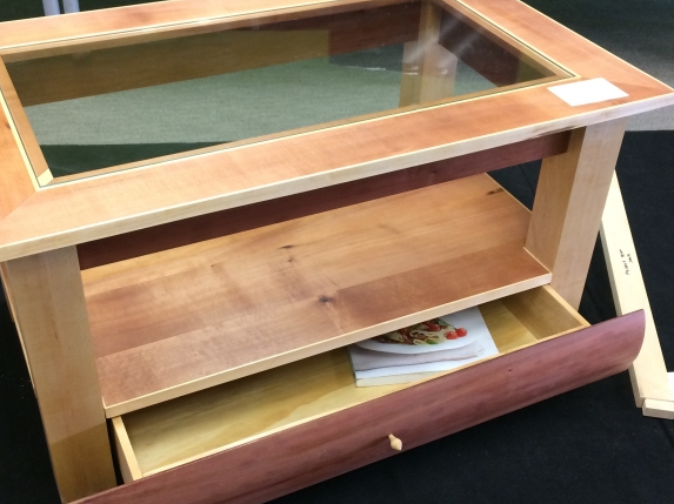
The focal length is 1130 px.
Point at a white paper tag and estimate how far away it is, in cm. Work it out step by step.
Location: (587, 92)
Opposite edges: (547, 88), (624, 91)
Apparent span = sqrt((624 - 547)^2 + (91 - 88)^2) = 77 px
True span: about 9.9 cm
Depth = focal length * true span / apparent span = 1130 * 9.9 / 77 = 145.3 cm
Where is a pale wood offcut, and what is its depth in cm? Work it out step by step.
Location: (631, 302)
Opposite edges: (612, 177), (661, 417)
Apparent span = sqrt((661 - 612)^2 + (417 - 177)^2) = 245 px
True span: about 38.4 cm
Depth = focal length * true span / apparent span = 1130 * 38.4 / 245 = 177.1 cm
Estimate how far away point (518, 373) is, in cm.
141.4
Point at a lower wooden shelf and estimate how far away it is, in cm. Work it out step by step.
Location: (301, 288)
Opposite edges: (97, 344), (527, 224)
Apparent span = sqrt((527 - 97)^2 + (344 - 224)^2) = 446 px
True span: about 61.7 cm
Depth = focal length * true span / apparent span = 1130 * 61.7 / 446 = 156.3 cm
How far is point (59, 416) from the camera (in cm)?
134.5
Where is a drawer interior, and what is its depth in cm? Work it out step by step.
Location: (300, 392)
Opposite edges: (120, 449), (568, 308)
Apparent span = sqrt((568 - 120)^2 + (449 - 308)^2) = 470 px
True span: about 63.4 cm
Depth = focal length * true span / apparent span = 1130 * 63.4 / 470 = 152.4 cm
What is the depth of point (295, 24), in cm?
163.2
